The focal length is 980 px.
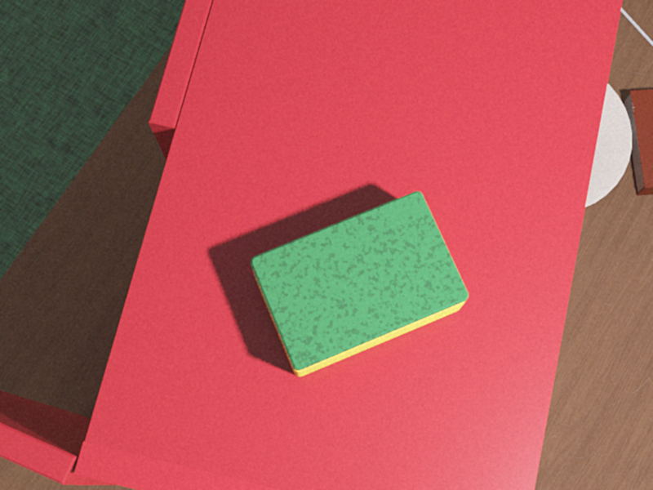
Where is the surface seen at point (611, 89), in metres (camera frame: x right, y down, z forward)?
(0.342, -0.187, 1.173)

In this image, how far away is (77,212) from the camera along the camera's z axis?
1.151 metres

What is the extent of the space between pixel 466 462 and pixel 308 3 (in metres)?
0.249

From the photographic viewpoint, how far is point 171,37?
6.515 ft

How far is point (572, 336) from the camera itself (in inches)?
44.09

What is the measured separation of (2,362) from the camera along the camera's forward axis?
1.109m

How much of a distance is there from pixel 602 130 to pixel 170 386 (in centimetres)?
83.7

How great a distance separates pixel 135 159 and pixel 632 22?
2.079 feet

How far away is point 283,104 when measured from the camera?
0.503 m

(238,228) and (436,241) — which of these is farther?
(238,228)

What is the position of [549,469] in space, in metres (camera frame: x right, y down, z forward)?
(0.248, 0.249, 1.084)

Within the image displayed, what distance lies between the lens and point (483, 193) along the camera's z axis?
493mm

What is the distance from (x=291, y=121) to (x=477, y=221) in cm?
10.8

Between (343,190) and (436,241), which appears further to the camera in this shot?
(343,190)

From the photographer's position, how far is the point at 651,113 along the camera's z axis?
1152mm

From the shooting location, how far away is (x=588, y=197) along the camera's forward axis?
1.143 metres

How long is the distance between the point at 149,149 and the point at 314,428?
763 millimetres

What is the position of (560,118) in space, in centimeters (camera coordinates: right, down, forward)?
(12.0, -6.5, 50.2)

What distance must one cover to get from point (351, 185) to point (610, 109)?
76.5 centimetres

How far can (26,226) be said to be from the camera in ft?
6.197
